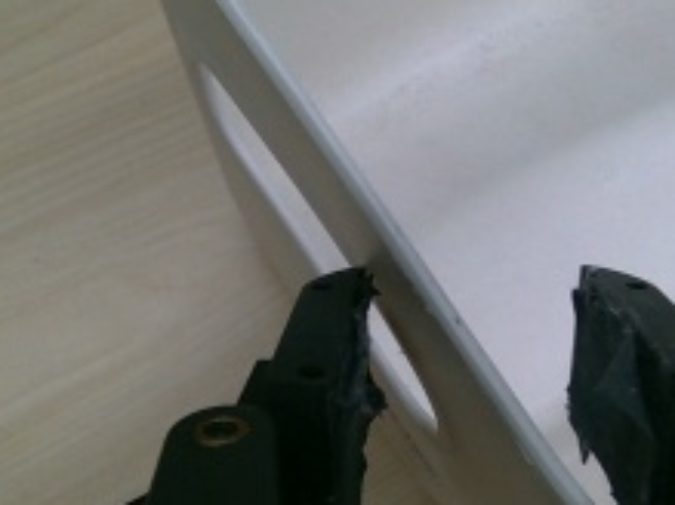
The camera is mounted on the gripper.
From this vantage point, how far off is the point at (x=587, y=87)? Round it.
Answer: 25 cm
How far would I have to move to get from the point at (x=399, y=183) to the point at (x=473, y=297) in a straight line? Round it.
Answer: 5 cm
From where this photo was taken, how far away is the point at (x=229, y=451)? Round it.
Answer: 7 cm
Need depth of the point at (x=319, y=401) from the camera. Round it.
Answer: 7 cm
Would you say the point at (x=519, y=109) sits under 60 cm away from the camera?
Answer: Yes
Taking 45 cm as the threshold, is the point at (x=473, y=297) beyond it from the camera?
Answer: No
